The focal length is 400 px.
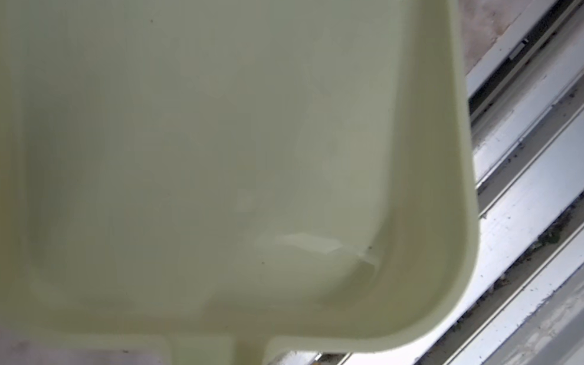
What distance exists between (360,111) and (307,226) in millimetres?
35

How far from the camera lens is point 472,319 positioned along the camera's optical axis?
16.1 cm

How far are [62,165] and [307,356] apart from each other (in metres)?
0.107

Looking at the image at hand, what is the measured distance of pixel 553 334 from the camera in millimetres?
163

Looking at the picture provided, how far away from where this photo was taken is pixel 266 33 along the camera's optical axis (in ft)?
0.409

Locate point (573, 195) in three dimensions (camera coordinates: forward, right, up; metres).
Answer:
(0.166, 0.097, -0.006)

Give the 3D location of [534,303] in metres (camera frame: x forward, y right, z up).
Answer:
(0.163, 0.088, -0.043)

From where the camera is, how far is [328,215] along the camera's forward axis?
11.5 centimetres

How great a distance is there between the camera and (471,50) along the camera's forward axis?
15.9 cm

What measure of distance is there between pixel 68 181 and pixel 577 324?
0.183 meters

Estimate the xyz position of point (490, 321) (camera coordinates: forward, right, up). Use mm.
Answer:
(162, 73, -50)

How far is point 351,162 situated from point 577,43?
0.314 feet

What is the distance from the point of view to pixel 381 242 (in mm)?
116

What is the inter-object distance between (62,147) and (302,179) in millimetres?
67

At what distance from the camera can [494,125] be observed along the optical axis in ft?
0.527

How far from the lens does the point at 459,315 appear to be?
0.524 ft

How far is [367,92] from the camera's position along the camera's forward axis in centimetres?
12.7
